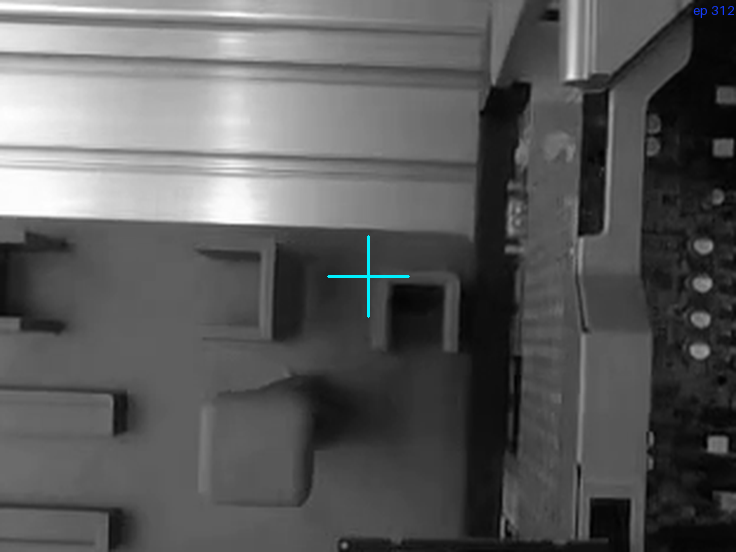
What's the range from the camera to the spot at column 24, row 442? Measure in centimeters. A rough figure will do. 38
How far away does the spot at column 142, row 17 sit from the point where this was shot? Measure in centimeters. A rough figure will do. 40
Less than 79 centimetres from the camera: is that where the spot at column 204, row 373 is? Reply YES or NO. YES
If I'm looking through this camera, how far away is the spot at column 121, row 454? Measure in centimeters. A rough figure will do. 38
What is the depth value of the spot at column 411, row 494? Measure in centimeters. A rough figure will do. 38
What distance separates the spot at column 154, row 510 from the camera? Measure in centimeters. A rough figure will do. 38
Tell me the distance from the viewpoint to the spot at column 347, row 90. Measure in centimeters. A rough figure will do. 40
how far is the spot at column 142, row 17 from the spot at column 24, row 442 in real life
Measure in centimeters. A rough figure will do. 18
